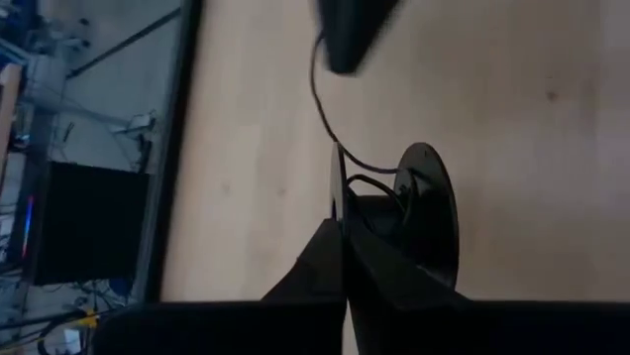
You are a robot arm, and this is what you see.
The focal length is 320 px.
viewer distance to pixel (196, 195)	326 millimetres
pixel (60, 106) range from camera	2949 millimetres
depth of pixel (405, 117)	192 millimetres
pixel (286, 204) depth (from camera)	244 millimetres
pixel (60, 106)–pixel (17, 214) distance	1136 millimetres
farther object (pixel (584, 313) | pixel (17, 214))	pixel (17, 214)
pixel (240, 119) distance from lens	297 millimetres
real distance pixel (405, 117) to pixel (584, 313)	166 millimetres
